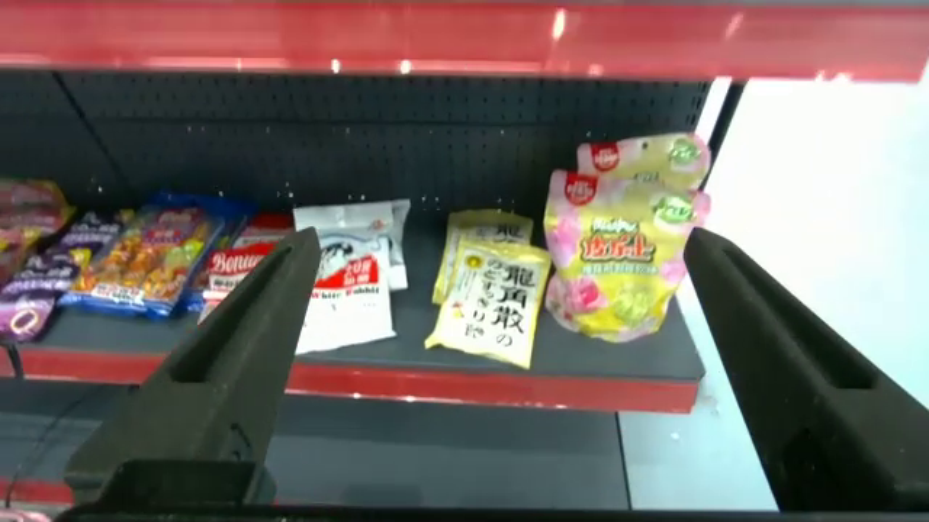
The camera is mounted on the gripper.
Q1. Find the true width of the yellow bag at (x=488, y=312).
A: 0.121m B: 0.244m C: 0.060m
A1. A

